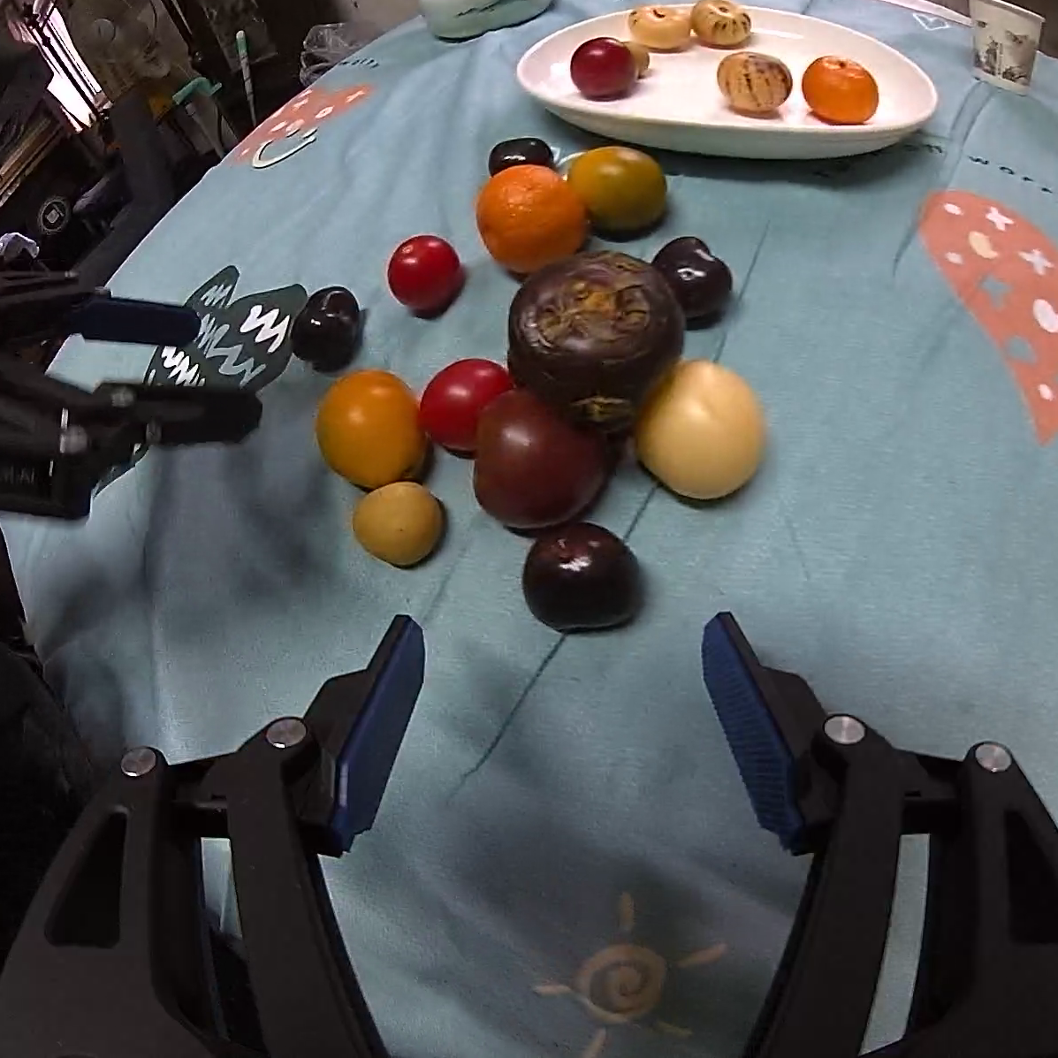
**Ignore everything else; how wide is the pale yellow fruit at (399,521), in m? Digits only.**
0.026

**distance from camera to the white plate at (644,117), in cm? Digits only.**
19.4

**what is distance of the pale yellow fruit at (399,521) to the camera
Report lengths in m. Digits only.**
0.156

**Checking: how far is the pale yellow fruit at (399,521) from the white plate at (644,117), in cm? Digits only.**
19.3

